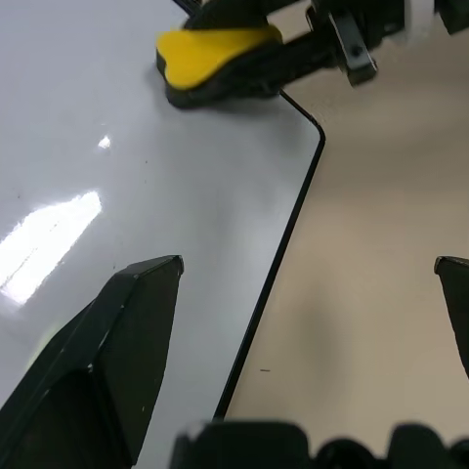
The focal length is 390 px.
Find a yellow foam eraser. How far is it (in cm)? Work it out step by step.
Pixel: (193, 54)
Opposite edges: (164, 63), (281, 39)
Size in the image = sqrt((281 - 164)^2 + (63 - 39)^2) = 119 px
Real size: about 5.6 cm
Distance from the camera = focal length * real size / size in the image = 390 * 5.6 / 119 = 18.4 cm
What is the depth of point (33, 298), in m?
0.134
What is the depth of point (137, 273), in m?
0.078
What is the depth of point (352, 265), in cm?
20.7
